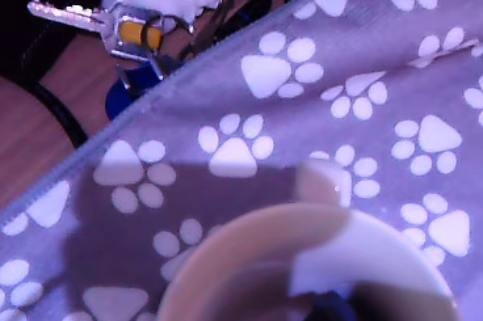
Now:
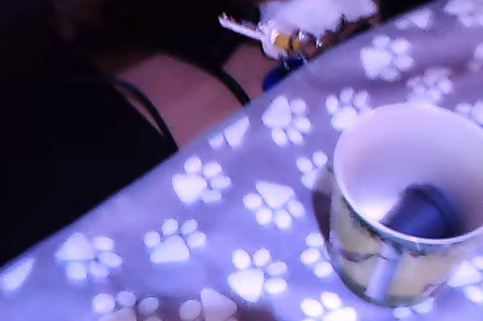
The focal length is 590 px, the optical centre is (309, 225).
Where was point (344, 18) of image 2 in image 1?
out of view
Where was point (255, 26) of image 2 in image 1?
[87, 12]
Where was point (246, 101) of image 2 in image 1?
[78, 139]
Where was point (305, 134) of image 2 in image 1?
[167, 191]
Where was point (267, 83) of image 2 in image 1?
[111, 104]
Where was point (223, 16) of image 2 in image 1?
[36, 2]
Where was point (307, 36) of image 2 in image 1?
[172, 20]
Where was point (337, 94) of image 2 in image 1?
[216, 125]
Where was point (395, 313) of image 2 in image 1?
out of view
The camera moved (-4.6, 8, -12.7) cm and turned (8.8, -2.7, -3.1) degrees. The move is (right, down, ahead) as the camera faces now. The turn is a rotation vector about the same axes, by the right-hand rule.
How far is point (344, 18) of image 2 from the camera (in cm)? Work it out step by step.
In image 1: out of view, so can't triangulate
Depth by eye ≈ 43.5 cm
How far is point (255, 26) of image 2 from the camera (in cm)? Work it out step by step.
In image 1: (87, 12)
Lens distortion: small
With the camera's turn undone = (87, 12) rotated by (-8.8, 2.7, 3.1) degrees = (136, 102)
Shift in x = 136 − 255 = -119 px
Pixels from centre = 136 − 309 = -173 px
Depth = (focal length × move right − pixels from centre × move ahead) ÷ shift = (590 × (-4.6) − (-173) × (-12.7)) ÷ (-119) = (-2714 − 2197.1) ÷ (-119) = -4911.1 ÷ (-119) = 41.3 cm
